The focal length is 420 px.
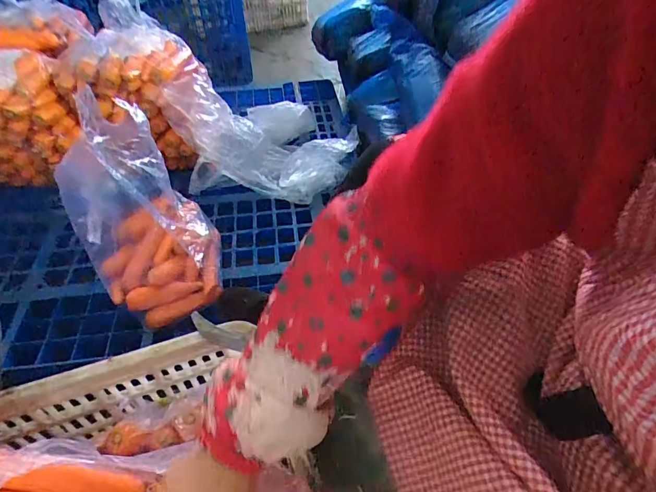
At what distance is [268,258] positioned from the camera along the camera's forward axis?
879 mm

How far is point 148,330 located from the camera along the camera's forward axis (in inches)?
28.41

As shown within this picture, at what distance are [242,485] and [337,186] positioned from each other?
704mm

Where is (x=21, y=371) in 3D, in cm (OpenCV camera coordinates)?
(-48.9, 20.1, 66.7)

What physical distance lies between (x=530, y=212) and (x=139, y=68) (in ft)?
2.225

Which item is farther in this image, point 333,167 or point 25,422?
point 333,167

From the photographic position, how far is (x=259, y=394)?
0.322 meters

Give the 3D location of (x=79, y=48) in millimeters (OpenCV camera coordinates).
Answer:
(-429, -340, 722)

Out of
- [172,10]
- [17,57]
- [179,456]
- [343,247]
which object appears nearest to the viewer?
[343,247]

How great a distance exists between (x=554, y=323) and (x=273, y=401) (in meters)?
0.260

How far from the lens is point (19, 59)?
68.7cm

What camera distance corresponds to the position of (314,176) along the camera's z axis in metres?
0.937

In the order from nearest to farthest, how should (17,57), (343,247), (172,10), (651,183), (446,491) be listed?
(651,183) < (343,247) < (446,491) < (17,57) < (172,10)

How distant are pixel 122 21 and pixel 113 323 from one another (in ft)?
1.704

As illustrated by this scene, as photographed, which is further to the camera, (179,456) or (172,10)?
(172,10)

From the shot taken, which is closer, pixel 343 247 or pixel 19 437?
pixel 343 247

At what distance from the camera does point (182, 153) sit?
0.869 meters

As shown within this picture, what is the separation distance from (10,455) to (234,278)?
0.444 metres

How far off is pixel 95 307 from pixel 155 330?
12.3 centimetres

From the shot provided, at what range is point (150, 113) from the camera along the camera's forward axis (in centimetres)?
77.6

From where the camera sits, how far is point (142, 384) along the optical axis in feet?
1.857

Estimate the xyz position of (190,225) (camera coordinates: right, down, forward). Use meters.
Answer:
(-0.254, -0.037, 0.774)

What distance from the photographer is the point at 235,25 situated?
97.0 centimetres
